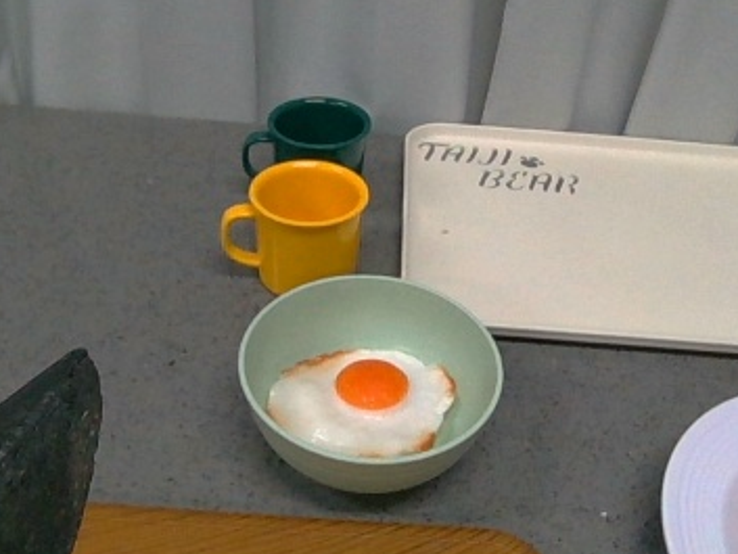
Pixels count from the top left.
Question: How far into the scene is the spot at <346, 231>, counting from the camera?
(A) 31.5 centimetres
(B) 52.2 centimetres
Answer: (B)

Question: Please report the distance between the lens and the spot at <559, 383>.
(A) 14.0 centimetres
(B) 26.5 centimetres
(C) 50.4 centimetres
(D) 7.3 centimetres
Answer: (C)

Question: Hey, which is nearer the camera, the spot at <70, 398> or the spot at <504, 222>?
(A) the spot at <70, 398>
(B) the spot at <504, 222>
Answer: (A)

Question: How far is the spot at <149, 84> from me, looking through this camera?
(A) 73.4 centimetres
(B) 38.4 centimetres
Answer: (A)

Question: Using depth, how far is the spot at <149, 84> from the spot at <346, 231>?
(A) 52.0 centimetres
(B) 31.4 centimetres
(C) 18.9 centimetres
Answer: (B)

